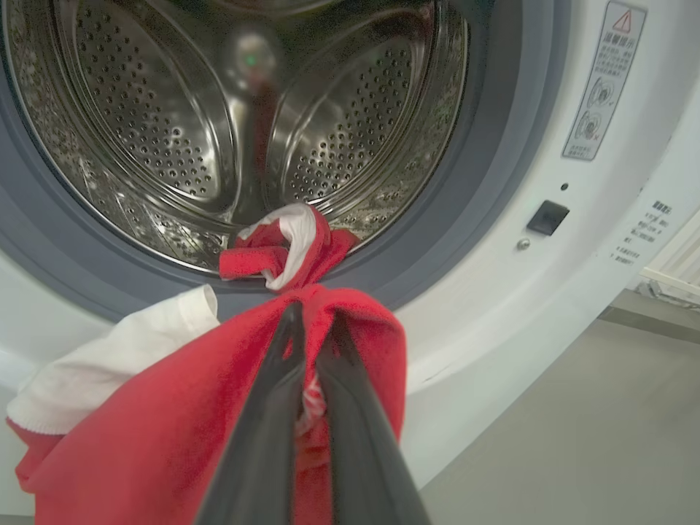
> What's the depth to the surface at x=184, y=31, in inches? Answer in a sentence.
In this image, the depth of the surface at x=184, y=31 is roughly 17.3 in.
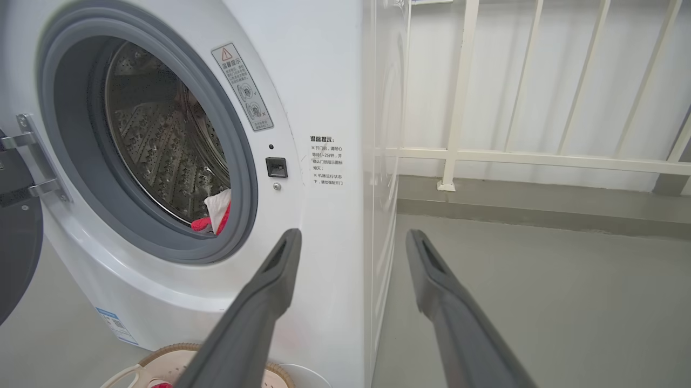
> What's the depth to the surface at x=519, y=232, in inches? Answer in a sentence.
In this image, the depth of the surface at x=519, y=232 is roughly 38.9 in.
